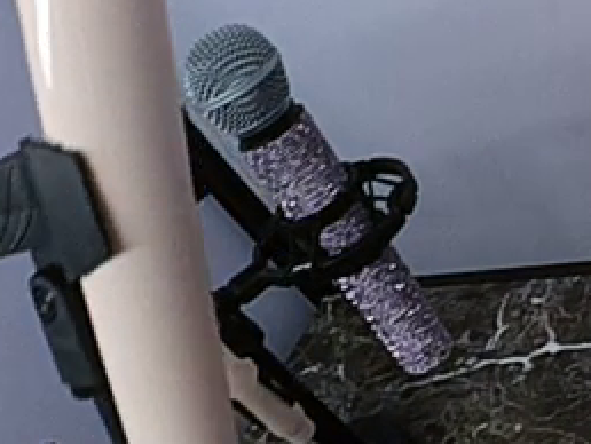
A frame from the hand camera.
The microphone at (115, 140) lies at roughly 175 millimeters from the camera.
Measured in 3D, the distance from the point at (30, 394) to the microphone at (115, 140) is 670 millimeters.
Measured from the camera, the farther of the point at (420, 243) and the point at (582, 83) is the point at (420, 243).
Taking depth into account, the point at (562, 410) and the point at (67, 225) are 525 millimeters apart.
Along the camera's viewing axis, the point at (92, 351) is 218 millimeters out.
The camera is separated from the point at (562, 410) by 605 millimeters.
